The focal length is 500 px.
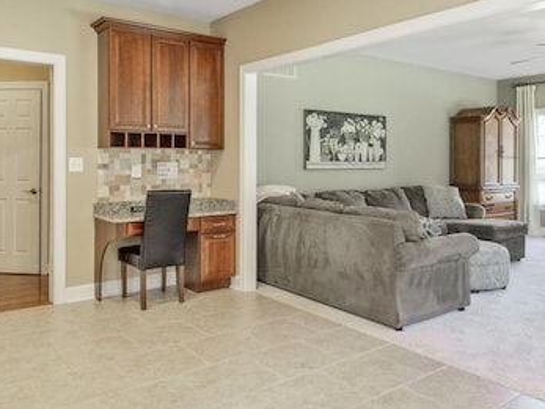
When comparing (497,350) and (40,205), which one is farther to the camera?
(40,205)

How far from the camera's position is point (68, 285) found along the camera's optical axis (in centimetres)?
472

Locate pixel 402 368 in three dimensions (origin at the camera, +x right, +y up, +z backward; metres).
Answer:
(0.82, -1.02, -3.22)

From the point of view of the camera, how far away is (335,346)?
360 cm

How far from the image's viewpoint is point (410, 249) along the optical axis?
151 inches

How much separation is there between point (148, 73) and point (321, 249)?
90.2 inches

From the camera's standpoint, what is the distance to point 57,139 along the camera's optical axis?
178 inches

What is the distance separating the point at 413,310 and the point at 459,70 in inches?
217

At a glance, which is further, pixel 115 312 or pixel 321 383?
pixel 115 312

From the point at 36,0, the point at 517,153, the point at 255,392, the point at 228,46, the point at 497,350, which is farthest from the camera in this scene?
the point at 517,153

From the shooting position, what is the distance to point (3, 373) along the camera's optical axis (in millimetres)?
3222

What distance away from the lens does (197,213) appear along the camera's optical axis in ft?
15.8

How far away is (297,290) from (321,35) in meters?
2.38

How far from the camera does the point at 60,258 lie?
15.2ft

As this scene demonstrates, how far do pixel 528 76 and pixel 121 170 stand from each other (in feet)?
23.6

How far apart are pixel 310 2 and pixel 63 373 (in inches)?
127

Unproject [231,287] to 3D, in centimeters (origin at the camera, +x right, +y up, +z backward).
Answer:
(-41, -83, -524)

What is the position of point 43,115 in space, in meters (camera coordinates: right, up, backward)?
(-2.58, 1.02, -5.72)

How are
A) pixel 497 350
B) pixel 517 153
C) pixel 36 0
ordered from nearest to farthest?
pixel 497 350, pixel 36 0, pixel 517 153

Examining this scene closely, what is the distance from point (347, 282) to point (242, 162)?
1603 millimetres

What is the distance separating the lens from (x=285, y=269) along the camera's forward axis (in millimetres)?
5038

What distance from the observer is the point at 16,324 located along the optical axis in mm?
4120

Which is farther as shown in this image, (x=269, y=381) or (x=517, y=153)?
(x=517, y=153)
